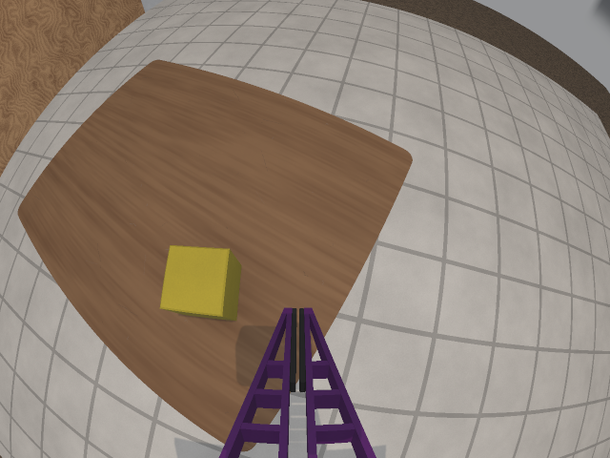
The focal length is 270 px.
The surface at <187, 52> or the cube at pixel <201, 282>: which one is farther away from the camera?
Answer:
The surface at <187, 52>
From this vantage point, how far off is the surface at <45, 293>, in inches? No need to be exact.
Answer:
6 in
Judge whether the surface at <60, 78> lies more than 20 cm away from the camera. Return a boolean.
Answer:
True
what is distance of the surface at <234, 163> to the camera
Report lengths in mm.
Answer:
212 mm
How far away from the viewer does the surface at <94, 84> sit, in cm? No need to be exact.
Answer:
27 cm
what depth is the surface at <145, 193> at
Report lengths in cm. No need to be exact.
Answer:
20 cm
